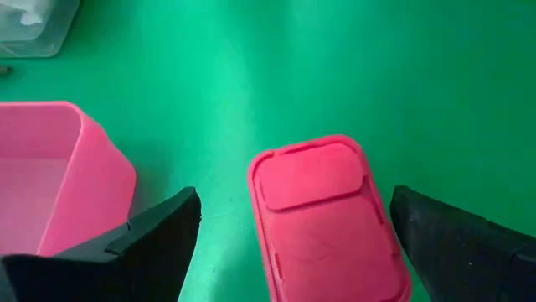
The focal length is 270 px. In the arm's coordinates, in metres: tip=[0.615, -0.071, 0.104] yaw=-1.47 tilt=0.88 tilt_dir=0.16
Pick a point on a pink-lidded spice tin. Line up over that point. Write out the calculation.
Pink-lidded spice tin: at (322, 220)
Where the gripper would land: (295, 201)
Error right in the image ≈ 0.009 m
Error up in the image ≈ -0.008 m
Image right, in the arm's axes = (cos(yaw), sin(yaw)) = (cos(-1.47), sin(-1.47)) = (0.101, -0.995)
Image up, in the arm's axes = (-sin(yaw), cos(yaw)) = (0.995, 0.101)
Move = error right × image right + error up × image up = 0.009 × (0.101, -0.995) + (-0.008) × (0.995, 0.101) = (-0.007, -0.010) m
New position = tip + move = (0.615, -0.071) + (-0.007, -0.010) = (0.608, -0.081) m
Length of the move = √((-0.007)² + (-0.010)²) = 0.012 m
Lined up before moving (within 0.02 m)? 0.012 < 0.02, so yes
